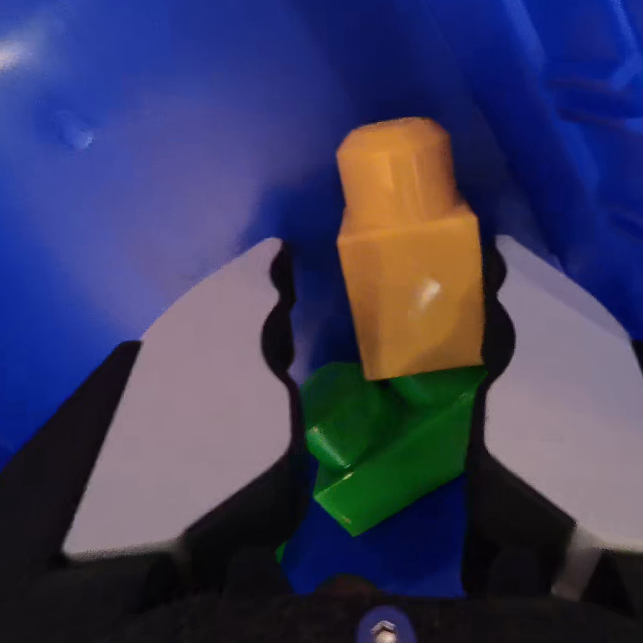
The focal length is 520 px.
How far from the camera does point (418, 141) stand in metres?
0.104

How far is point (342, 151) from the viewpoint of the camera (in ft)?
0.367

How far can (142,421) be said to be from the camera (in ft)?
0.270

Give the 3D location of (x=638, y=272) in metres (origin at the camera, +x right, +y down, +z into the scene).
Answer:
(0.059, -0.009, 0.087)

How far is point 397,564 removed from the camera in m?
0.142

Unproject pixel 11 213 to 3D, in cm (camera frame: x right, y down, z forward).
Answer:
(-8.2, -3.1, 15.4)

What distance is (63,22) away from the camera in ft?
0.422

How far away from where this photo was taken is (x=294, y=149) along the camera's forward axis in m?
0.136

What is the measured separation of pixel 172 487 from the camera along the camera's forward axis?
73mm

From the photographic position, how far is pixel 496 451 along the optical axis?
0.231 feet

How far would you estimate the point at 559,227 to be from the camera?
0.116 m
